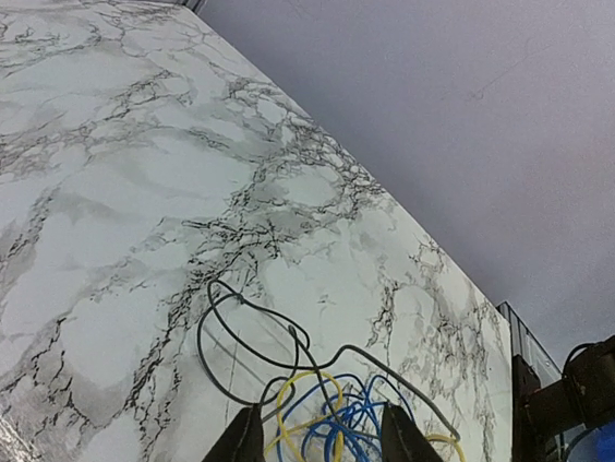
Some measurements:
Let me know the depth of point (268, 189). approx. 317 mm
Checking: how far is point (365, 305) from my camera right now? approx. 299 mm
How much distance separates the camera from point (275, 241)? approx. 280 mm
Depth estimate for point (214, 359), please. approx. 188 mm
From the camera's point of view, is point (298, 437) or point (177, 146) farther away? point (177, 146)
